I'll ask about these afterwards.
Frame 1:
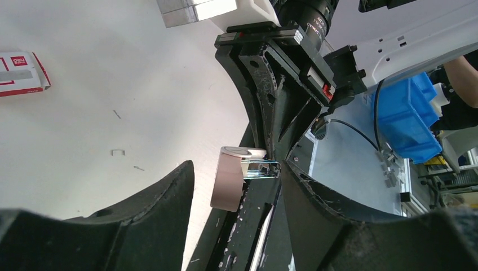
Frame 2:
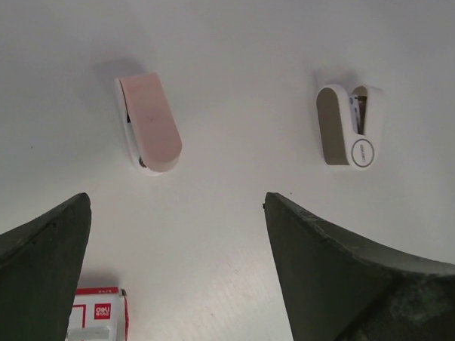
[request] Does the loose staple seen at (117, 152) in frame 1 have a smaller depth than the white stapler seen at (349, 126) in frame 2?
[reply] No.
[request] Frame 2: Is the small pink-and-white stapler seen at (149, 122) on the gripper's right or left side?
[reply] left
